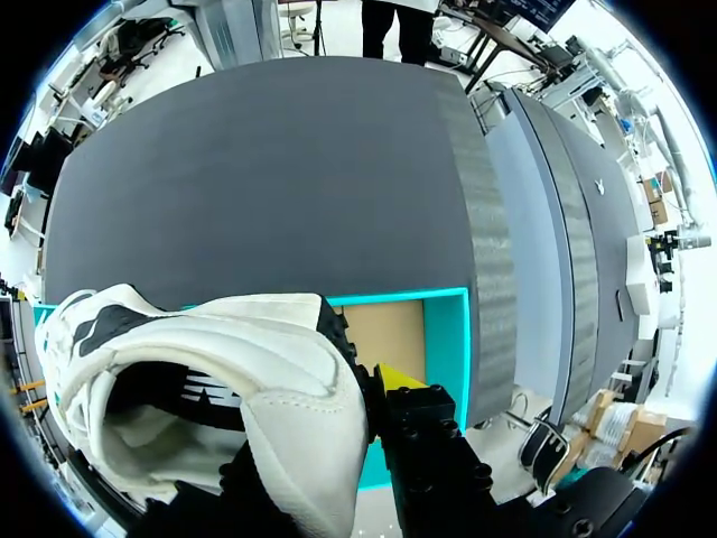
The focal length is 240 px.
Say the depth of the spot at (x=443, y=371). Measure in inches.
13.4 in.

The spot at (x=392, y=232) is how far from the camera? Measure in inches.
16.7 in.

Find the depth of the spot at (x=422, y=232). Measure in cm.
43.3 cm.

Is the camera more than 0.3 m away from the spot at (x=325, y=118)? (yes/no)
Yes.

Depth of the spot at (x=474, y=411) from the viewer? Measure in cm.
42.2 cm.

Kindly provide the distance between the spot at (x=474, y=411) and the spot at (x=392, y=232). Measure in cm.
43.7 cm.

